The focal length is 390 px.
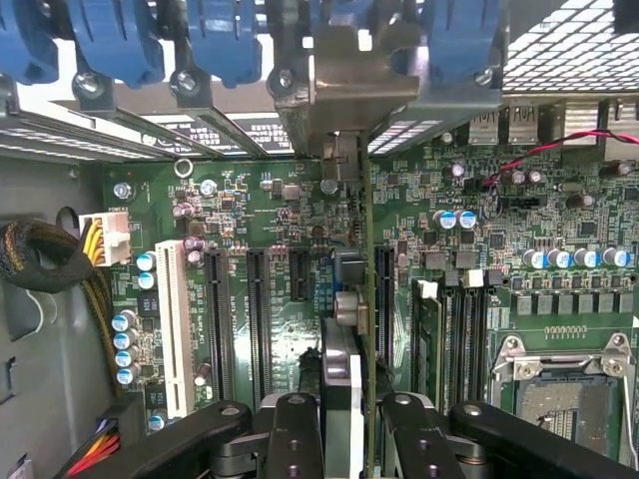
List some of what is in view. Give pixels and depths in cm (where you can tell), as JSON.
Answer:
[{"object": "gpu", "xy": [365, 299]}, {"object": "motherboard", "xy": [270, 215], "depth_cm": 19.2}]

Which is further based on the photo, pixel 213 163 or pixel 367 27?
pixel 213 163

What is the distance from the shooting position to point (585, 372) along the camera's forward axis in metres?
0.201

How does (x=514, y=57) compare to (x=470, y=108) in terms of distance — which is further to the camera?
(x=514, y=57)

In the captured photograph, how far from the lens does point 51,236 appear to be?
0.499ft

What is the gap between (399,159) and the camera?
18.9 centimetres

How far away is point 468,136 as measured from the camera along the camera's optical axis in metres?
0.174

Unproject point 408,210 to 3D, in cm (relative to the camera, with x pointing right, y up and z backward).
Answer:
(4.4, 1.7, -19.2)

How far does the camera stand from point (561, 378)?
0.661ft

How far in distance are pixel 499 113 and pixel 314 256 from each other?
0.107 metres

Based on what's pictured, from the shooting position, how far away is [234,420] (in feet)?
0.311

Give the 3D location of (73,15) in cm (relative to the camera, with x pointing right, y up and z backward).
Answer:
(-4.0, 3.8, -6.4)

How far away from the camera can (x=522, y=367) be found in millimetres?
198

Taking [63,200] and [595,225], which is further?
[595,225]

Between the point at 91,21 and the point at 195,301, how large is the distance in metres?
0.149

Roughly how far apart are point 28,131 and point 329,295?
0.137 meters

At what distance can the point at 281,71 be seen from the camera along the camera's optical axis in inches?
3.15

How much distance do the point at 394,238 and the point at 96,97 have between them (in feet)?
0.471
